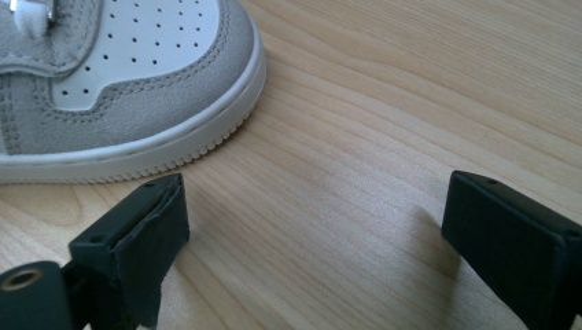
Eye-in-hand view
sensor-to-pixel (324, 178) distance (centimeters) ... 11.0
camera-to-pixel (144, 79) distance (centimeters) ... 8.9
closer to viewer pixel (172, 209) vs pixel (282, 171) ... pixel (172, 209)
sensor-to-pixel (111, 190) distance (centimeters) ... 10.7
